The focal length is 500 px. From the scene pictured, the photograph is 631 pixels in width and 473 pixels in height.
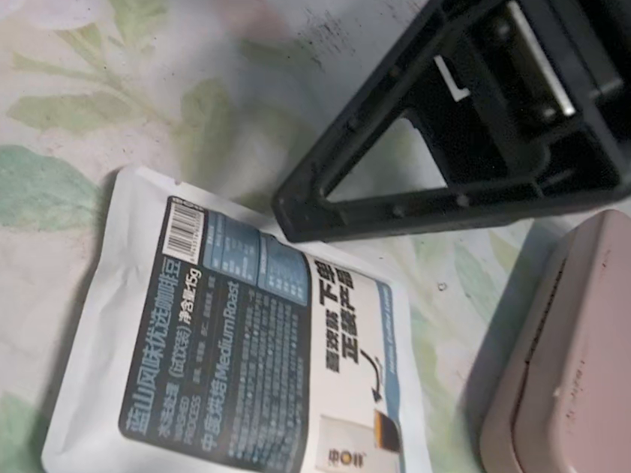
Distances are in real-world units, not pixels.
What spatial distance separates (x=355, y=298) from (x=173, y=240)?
7.0cm

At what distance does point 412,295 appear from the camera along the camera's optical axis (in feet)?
0.707

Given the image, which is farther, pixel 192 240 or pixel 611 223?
pixel 611 223

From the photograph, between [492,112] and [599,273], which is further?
[599,273]

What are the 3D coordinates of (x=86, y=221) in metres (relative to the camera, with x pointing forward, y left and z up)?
(0.146, 0.072, 0.004)

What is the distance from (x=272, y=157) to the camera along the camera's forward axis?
8.29 inches

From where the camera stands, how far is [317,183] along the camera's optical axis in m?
0.152

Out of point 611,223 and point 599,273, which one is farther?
point 611,223

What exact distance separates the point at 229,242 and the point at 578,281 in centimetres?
15.1

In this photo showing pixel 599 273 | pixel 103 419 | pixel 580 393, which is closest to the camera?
pixel 103 419

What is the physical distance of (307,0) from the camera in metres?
0.288

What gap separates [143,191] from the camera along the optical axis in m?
0.162

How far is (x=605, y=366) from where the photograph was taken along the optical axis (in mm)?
213

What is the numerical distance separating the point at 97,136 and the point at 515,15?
0.406 feet

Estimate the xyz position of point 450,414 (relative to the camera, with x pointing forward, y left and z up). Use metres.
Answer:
(0.198, -0.045, -0.061)

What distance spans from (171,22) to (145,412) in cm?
15.9

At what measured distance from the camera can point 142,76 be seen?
190 millimetres

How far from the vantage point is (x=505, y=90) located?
137 mm

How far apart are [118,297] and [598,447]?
0.161 m

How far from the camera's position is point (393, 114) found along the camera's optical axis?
159 millimetres

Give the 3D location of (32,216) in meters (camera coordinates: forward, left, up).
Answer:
(0.136, 0.085, 0.006)

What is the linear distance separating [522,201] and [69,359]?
12.1 cm

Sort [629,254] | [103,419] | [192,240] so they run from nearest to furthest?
[103,419], [192,240], [629,254]
